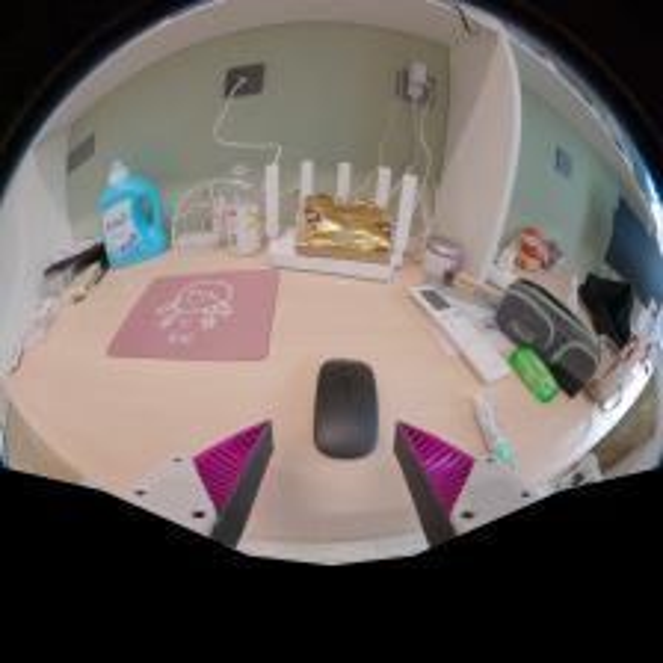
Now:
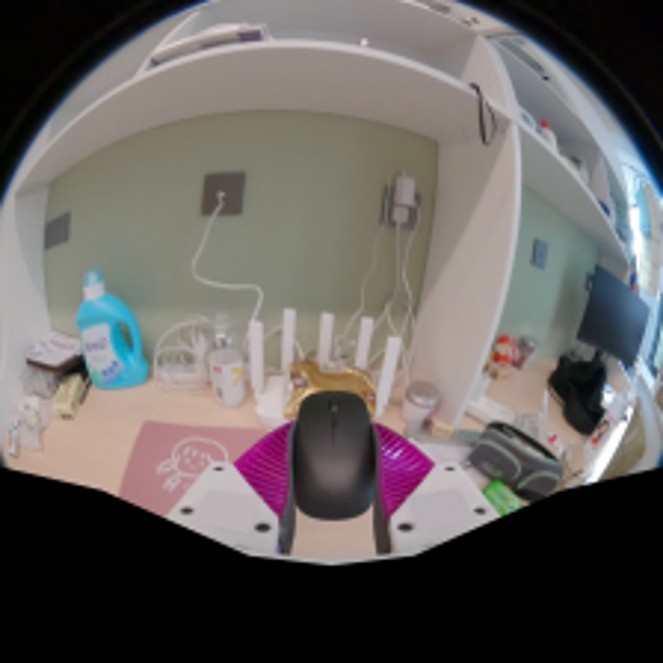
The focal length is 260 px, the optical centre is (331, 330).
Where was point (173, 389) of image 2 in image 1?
[189, 251]
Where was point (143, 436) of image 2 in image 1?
[151, 289]
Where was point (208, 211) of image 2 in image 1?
[230, 91]
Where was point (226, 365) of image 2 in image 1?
[241, 208]
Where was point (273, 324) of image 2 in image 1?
[292, 183]
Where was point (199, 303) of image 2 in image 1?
[220, 170]
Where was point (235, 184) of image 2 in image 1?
[256, 72]
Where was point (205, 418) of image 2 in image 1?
[217, 267]
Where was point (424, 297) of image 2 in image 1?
[446, 165]
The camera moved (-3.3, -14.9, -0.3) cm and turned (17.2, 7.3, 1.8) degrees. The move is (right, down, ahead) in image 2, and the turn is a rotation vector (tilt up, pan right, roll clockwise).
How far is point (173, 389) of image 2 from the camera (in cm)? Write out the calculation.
In image 1: (189, 251)
Lens distortion: too large to triangulate
Depth by eye ~ 49.5 cm
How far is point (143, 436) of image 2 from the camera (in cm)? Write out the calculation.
In image 1: (151, 289)
Lens distortion: too large to triangulate
Depth by eye ~ 35.2 cm
